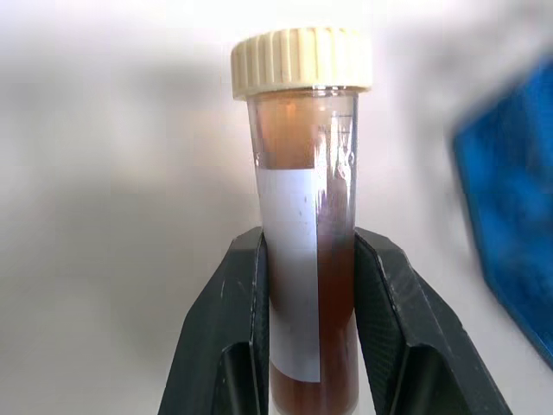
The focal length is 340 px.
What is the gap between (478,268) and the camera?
16.4cm

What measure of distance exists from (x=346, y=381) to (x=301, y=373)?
0.041 feet

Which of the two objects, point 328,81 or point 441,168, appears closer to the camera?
point 328,81

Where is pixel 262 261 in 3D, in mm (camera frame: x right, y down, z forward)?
(-3, 12, 79)

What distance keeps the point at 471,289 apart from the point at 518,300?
0.74 inches

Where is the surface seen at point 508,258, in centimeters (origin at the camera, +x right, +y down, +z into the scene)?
(10.6, 2.2, 15.5)

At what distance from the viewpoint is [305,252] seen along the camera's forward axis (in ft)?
0.254

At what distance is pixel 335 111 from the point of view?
73 millimetres

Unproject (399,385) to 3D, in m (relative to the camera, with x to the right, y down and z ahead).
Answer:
(0.022, 0.032, 0.060)

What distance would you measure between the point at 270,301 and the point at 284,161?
0.036 metres

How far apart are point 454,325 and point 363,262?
0.023m

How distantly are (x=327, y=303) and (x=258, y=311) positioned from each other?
22 millimetres

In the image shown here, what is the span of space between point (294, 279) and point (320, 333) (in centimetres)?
1.5

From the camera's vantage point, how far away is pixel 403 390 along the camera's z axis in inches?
2.40

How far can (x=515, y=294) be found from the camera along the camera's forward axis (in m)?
0.153

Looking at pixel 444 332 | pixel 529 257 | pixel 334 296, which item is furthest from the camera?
pixel 529 257

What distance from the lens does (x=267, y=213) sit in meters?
0.081

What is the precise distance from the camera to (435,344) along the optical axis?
0.187ft

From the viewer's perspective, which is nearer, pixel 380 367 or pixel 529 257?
pixel 380 367

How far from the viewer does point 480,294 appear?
0.531 feet

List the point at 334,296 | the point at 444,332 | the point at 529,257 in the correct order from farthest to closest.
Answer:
the point at 529,257, the point at 334,296, the point at 444,332

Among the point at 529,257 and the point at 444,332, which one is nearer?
the point at 444,332

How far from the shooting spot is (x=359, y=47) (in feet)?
0.232
